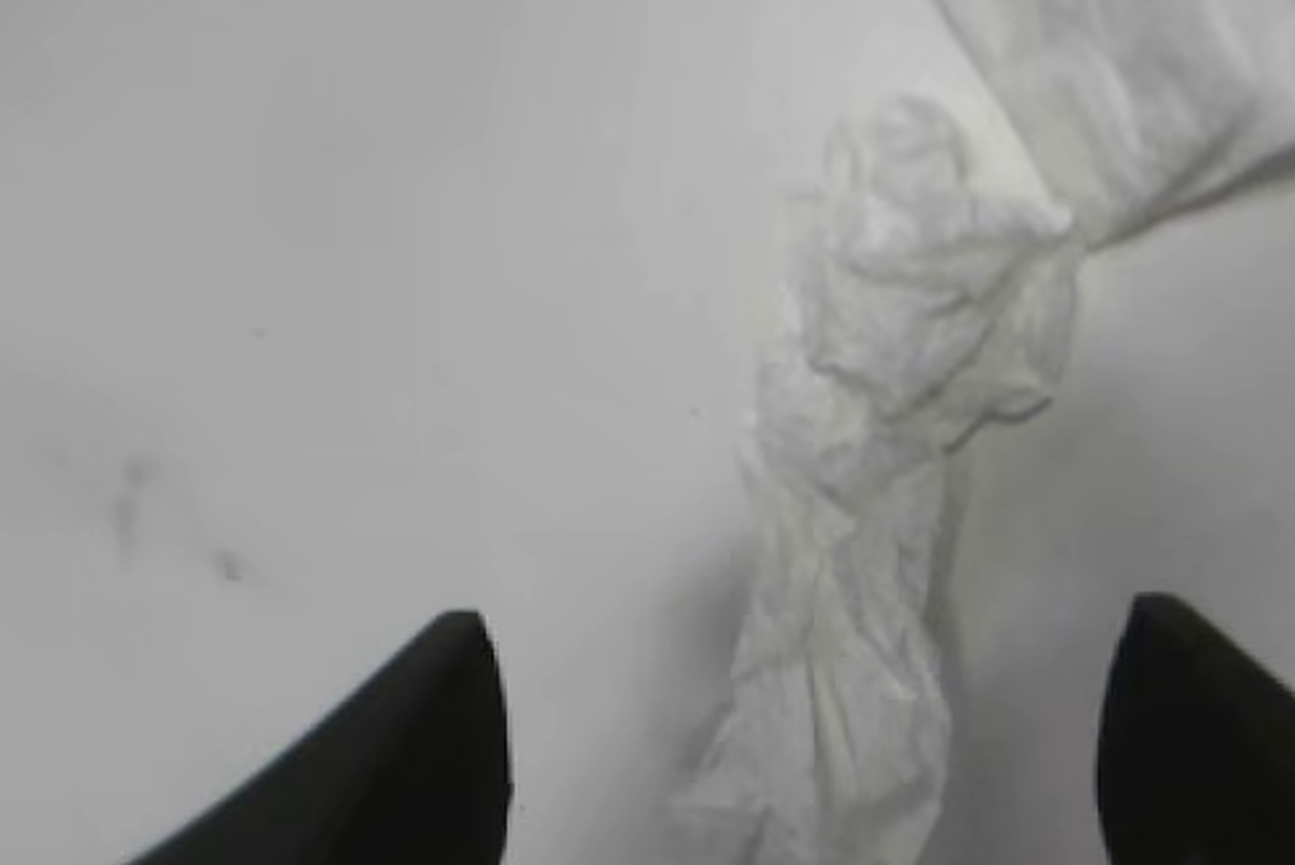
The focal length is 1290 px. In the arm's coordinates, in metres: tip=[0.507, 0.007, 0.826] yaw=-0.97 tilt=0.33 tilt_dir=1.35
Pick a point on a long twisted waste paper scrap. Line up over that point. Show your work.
Long twisted waste paper scrap: pixel (878, 569)
Where the gripper would land: (869, 598)
Gap right in the image ≈ 0.001 m
Gap up in the image ≈ 0.003 m
Image right, in the arm's axes = (cos(yaw), sin(yaw)) = (cos(-0.97), sin(-0.97)) = (0.565, -0.825)
Image up, in the arm's axes = (-sin(yaw), cos(yaw)) = (0.825, 0.565)
Move = gap right × image right + gap up × image up = 0.001 × (0.565, -0.825) + 0.003 × (0.825, 0.565) = (0.003, 0.001) m
Goal = tip + move = (0.507, 0.007) + (0.003, 0.001) = (0.510, 0.008) m
Length of the move = √(0.003² + 0.001²) = 0.003 m
Already lined up (within 0.02 m)? 0.003 < 0.02, so yes
